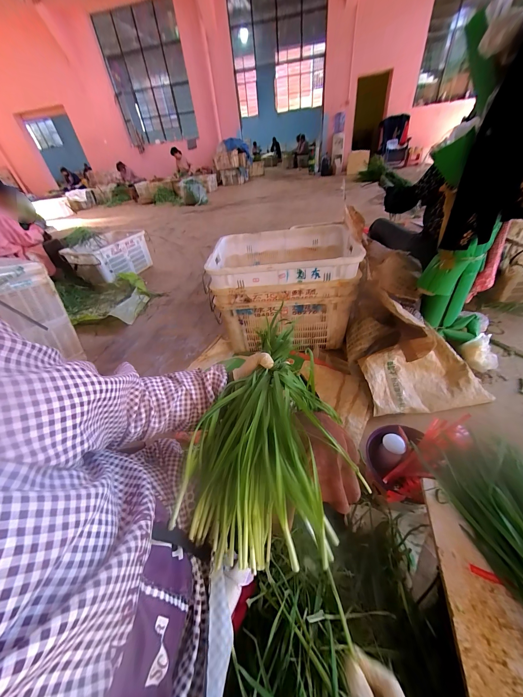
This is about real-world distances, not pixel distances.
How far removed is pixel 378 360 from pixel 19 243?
2829 mm

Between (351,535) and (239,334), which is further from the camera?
(239,334)

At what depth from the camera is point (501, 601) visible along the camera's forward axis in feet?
1.272

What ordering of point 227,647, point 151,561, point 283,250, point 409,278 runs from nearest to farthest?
1. point 151,561
2. point 227,647
3. point 409,278
4. point 283,250

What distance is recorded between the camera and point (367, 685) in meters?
0.271

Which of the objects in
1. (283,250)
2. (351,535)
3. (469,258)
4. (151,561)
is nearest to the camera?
(151,561)

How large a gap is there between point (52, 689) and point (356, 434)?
93.2cm

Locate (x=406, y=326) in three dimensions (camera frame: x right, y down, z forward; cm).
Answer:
(69.3, -10.7, 117.9)

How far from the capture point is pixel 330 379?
1.225m

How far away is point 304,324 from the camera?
1.234 m

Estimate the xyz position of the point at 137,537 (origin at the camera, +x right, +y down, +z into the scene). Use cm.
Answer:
(-11.4, 17.4, 22.5)

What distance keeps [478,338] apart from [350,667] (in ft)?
4.242

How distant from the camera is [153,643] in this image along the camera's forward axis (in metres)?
0.250

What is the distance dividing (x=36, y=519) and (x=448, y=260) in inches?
52.93

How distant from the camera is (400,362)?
108.4 centimetres

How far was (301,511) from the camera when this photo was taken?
363 mm

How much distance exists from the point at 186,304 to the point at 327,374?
129.1cm

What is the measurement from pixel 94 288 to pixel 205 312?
131.3cm

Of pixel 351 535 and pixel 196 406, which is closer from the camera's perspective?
pixel 196 406

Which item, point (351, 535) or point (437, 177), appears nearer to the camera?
point (351, 535)

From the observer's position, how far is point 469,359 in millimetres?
1144

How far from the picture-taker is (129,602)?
0.207 metres

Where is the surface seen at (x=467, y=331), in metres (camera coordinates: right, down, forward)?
(0.993, -0.084, 1.185)
